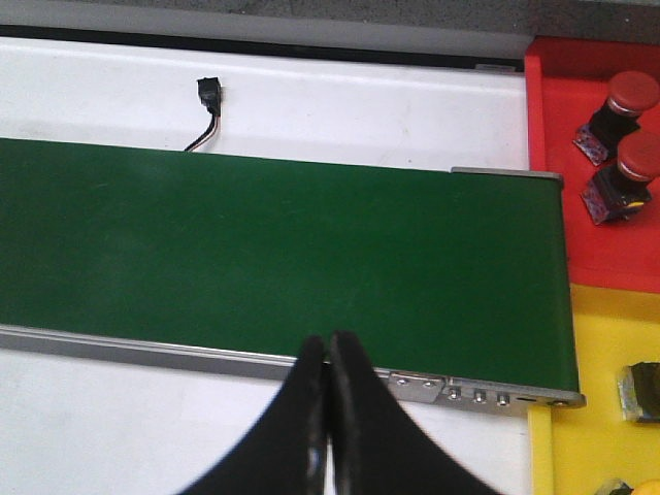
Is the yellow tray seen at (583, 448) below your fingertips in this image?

Yes

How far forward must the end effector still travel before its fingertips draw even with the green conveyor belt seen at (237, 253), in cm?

22.5cm

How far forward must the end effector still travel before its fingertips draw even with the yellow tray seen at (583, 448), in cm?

17.2cm

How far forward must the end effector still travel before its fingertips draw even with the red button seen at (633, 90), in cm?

30.3cm

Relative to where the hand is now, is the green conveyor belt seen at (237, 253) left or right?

Left

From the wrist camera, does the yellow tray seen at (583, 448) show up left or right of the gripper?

Right

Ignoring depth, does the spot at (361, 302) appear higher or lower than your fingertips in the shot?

Higher

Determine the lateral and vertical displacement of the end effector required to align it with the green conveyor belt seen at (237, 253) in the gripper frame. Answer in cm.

Left 6.6cm, down 6.3cm

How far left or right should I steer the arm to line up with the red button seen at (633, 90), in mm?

Right 226mm

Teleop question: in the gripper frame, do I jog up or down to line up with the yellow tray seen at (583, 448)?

Down

